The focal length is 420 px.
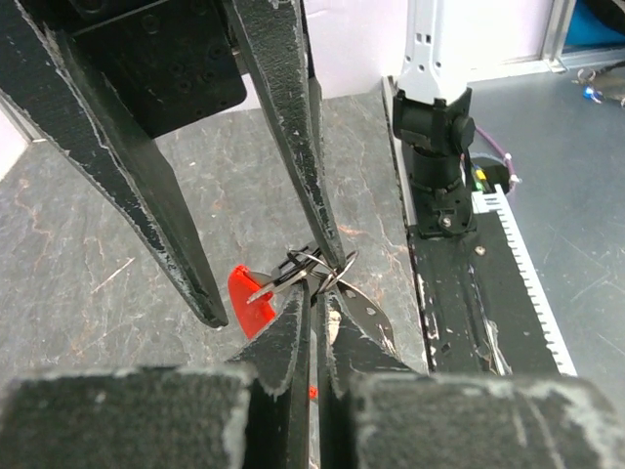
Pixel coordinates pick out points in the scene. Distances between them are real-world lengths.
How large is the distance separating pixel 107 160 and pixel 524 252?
47.8 centimetres

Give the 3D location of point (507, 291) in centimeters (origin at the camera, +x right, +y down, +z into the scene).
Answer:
(20.9, 6.1, 44.7)

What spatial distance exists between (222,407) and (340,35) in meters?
0.785

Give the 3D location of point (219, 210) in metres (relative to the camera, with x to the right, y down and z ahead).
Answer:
(-0.135, -0.035, 0.617)

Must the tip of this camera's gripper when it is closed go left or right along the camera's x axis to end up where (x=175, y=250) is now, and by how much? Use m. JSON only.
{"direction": "left", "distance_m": 0.038}

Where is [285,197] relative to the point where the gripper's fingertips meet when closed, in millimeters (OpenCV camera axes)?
(-39, -72, 464)

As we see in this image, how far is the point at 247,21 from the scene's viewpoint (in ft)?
0.327

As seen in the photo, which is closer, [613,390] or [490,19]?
[613,390]

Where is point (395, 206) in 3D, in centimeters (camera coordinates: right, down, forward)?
(11.1, -3.7, 56.5)

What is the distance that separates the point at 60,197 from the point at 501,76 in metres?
0.782

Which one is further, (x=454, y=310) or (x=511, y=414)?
(x=454, y=310)

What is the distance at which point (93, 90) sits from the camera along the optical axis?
0.105 m

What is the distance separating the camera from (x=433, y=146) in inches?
18.72

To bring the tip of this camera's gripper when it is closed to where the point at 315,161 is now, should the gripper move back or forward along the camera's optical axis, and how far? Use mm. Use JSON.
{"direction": "back", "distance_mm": 36}

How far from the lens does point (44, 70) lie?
9.5 centimetres

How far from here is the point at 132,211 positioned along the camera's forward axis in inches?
4.32

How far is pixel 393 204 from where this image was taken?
0.567 m

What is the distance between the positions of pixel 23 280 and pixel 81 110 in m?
0.607

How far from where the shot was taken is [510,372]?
1.271 ft

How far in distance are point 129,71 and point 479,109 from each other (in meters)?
0.651

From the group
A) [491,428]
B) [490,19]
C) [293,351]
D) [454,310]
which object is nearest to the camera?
[491,428]

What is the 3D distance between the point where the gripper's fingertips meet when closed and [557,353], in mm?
353

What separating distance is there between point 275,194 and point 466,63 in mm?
308

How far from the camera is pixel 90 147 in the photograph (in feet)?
0.338

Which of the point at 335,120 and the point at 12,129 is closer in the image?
the point at 335,120

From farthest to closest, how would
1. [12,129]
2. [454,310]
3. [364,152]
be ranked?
[12,129]
[364,152]
[454,310]

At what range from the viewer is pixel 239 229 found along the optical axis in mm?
585
